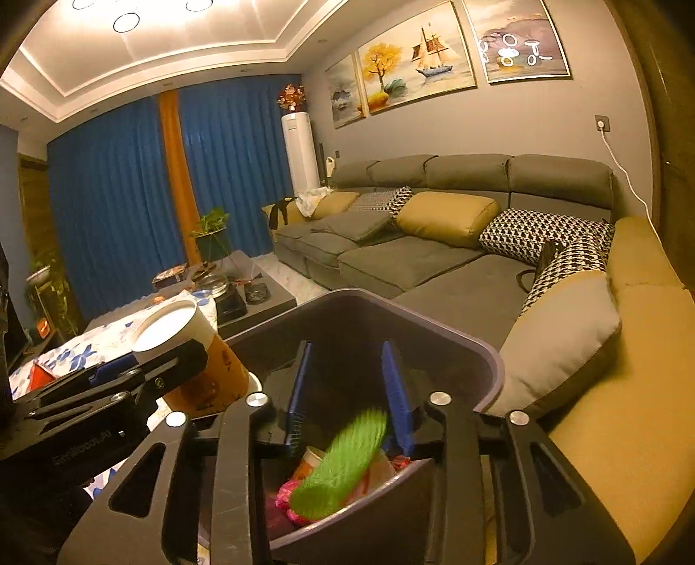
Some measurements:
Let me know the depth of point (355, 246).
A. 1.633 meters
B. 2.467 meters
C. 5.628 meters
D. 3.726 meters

A. 1.633 meters

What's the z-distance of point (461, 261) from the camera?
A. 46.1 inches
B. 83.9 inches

A. 46.1 inches

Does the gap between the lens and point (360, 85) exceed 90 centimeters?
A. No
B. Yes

B. Yes

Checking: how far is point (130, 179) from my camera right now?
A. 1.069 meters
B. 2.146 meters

B. 2.146 meters

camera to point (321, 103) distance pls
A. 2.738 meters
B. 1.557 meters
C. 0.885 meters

A. 2.738 meters

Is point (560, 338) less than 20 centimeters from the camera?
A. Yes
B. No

B. No

